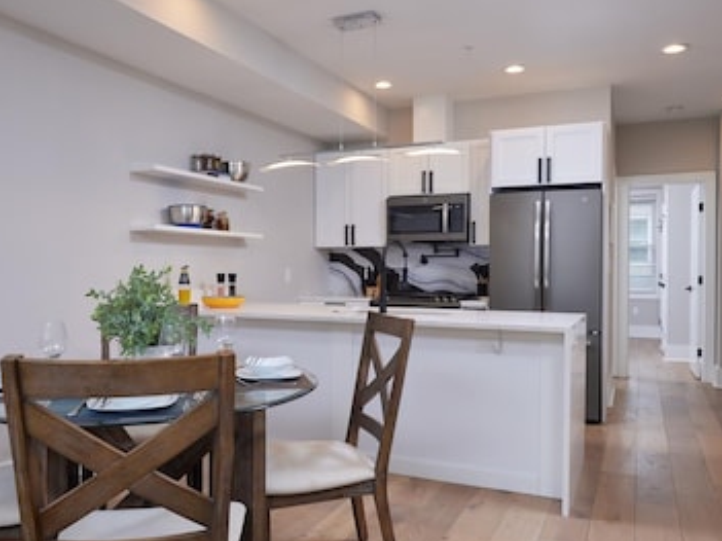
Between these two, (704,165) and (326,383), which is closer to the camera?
(326,383)

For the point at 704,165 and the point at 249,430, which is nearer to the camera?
the point at 249,430

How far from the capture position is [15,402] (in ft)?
4.05

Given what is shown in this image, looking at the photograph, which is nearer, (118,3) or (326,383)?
(118,3)

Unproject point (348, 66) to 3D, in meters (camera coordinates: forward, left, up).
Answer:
(4.81, 0.10, 1.53)

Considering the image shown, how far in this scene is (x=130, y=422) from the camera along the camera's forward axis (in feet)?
5.17

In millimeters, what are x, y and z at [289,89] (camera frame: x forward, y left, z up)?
(4424, 505, 1254)

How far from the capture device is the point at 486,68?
4827 millimetres

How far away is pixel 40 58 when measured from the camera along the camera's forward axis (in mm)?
3289

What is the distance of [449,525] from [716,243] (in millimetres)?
4779

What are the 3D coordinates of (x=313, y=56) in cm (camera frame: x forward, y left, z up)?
(457, 34, 153)

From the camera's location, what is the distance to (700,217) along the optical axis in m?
6.49

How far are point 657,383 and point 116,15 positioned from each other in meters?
5.81

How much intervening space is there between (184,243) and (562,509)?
112 inches

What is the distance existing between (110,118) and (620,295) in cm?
530

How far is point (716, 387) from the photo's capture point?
20.0ft

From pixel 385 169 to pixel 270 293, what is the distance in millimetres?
1506

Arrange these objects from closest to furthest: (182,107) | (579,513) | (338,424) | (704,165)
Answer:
(579,513)
(338,424)
(182,107)
(704,165)

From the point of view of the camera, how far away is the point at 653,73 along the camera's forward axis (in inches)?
193

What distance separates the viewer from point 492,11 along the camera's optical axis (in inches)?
148

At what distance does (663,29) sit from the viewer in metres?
4.04

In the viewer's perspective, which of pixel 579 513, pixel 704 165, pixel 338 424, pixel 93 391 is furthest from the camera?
pixel 704 165

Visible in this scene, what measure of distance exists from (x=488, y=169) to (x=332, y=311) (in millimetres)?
2385
